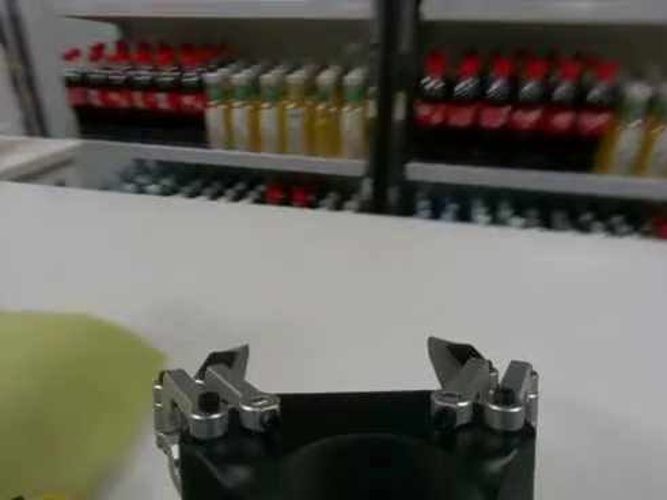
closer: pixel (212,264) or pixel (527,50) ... Pixel (212,264).
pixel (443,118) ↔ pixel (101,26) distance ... 119cm.
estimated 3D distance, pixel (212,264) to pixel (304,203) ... 72cm.
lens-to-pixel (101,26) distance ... 149cm.
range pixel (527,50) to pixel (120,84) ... 110cm.
